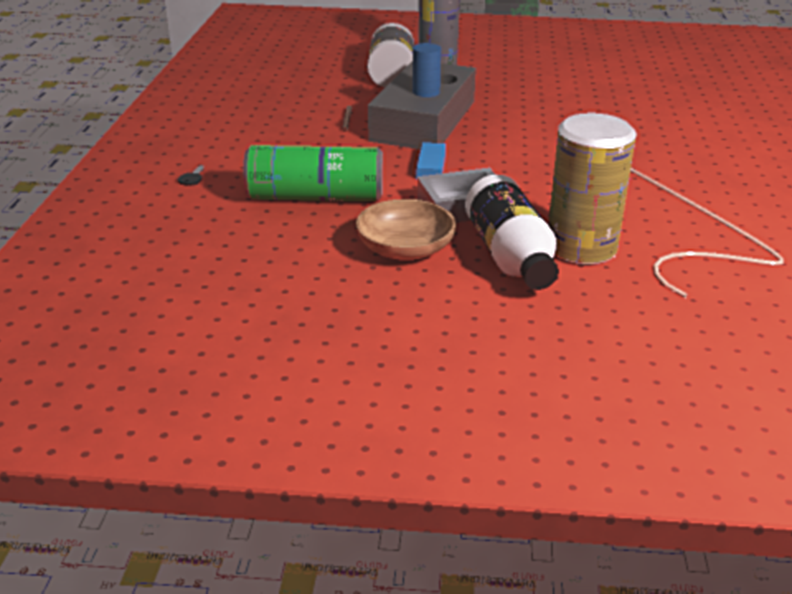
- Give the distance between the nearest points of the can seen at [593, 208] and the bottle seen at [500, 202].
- About 0.008 metres
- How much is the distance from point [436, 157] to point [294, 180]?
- About 0.169 metres
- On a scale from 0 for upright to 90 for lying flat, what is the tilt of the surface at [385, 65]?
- About 0 degrees
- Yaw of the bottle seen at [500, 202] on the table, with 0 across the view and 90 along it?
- About 77 degrees
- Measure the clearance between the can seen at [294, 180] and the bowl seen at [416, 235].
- About 0.031 metres
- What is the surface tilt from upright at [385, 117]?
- About 0 degrees
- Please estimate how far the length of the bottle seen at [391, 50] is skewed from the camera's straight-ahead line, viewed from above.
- About 1 degree
